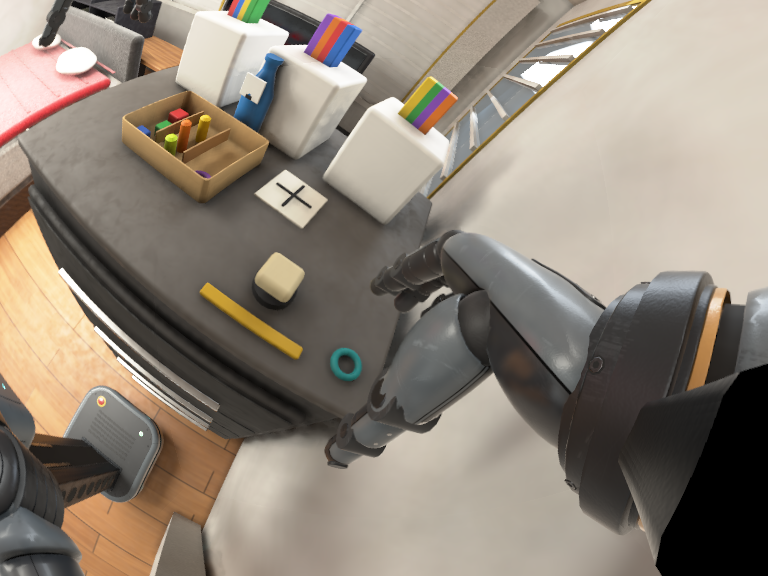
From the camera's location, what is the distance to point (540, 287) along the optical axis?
70 millimetres

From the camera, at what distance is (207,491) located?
103.8 centimetres

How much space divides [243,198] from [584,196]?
47.6 centimetres

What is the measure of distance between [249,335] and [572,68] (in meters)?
0.963

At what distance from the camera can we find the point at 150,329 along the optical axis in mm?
319

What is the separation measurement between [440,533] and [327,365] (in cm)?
23.9

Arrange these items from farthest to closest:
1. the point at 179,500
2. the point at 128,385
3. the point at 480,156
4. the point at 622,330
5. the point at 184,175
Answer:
the point at 128,385 → the point at 179,500 → the point at 480,156 → the point at 184,175 → the point at 622,330

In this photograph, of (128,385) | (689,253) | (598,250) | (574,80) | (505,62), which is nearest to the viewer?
(689,253)

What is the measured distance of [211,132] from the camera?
42.0 cm

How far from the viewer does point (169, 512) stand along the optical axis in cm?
85.4

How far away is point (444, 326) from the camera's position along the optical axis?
8.7 centimetres

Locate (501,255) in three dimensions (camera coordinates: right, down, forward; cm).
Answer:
(4.0, -1.1, 9.3)

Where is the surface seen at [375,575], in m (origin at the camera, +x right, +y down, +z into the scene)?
(-0.008, 0.282, 0.188)

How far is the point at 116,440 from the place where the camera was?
74.3 centimetres

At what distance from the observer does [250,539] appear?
449 mm

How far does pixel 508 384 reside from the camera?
6.7cm

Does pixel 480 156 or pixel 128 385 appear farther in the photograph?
pixel 128 385

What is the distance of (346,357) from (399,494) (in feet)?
0.621

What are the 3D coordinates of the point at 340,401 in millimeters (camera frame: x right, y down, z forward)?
(-54, 141, 343)

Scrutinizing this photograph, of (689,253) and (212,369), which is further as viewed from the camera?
(212,369)

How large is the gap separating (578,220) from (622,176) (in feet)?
0.260

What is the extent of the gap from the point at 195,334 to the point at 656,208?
54.7 centimetres

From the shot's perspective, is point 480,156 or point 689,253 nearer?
point 689,253
